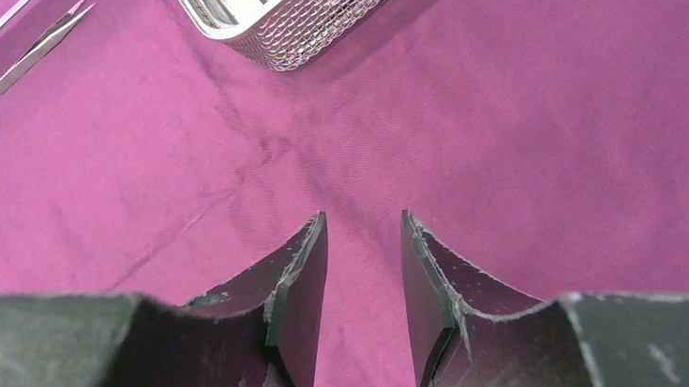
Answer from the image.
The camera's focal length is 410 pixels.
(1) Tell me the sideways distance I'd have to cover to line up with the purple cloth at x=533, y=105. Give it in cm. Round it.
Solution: 10 cm to the right or so.
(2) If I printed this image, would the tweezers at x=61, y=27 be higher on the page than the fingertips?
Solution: Yes.
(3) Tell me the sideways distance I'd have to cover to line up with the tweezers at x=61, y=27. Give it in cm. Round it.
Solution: 28 cm to the left or so.
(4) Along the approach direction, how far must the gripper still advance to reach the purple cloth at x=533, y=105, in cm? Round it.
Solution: Something like 10 cm.
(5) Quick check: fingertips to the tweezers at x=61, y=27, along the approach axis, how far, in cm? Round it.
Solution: About 26 cm.
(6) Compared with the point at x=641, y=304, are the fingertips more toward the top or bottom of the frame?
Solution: The fingertips are closer to the top edge than the point at x=641, y=304.
